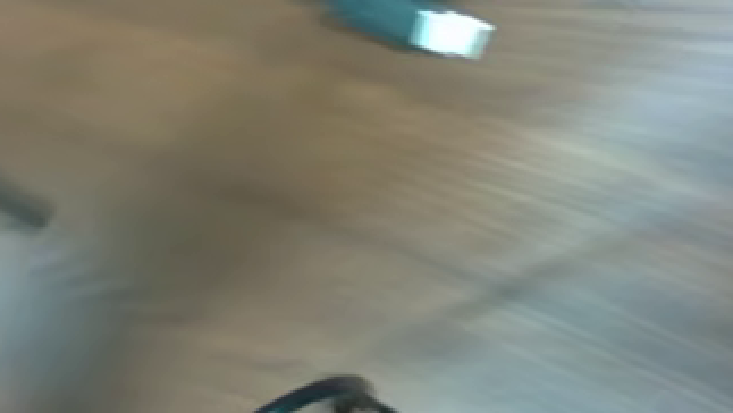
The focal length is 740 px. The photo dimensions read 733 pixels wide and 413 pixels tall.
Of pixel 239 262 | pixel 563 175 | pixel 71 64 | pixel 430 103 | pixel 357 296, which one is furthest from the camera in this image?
pixel 71 64

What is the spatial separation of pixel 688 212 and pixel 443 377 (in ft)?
0.464

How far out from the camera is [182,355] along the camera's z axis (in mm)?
454

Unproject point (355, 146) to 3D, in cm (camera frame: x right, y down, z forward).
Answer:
(-0.7, -3.2, 39.3)

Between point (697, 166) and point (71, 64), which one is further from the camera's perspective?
point (71, 64)

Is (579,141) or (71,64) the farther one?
(71,64)

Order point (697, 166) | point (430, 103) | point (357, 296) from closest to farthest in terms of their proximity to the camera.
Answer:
point (697, 166), point (430, 103), point (357, 296)

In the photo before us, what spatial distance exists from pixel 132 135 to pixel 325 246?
15.3 centimetres

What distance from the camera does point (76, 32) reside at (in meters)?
0.475

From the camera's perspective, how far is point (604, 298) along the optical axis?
0.343 meters

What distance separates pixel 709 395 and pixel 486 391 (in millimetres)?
99

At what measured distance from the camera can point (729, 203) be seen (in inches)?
12.56

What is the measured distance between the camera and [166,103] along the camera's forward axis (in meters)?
0.445

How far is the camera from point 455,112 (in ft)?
1.206

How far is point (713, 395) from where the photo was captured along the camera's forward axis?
1.073 ft

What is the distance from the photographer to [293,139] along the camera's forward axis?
1.340 ft

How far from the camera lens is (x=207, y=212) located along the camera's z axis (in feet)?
1.438

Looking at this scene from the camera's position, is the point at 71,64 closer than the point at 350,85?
No

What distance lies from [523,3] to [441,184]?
0.308 ft

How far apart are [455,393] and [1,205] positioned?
0.355 metres

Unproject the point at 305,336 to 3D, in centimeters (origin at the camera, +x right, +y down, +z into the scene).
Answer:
(-3.5, 7.4, 41.5)

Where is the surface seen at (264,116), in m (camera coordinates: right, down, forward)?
(-0.059, -0.051, 0.415)

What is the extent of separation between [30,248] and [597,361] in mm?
384
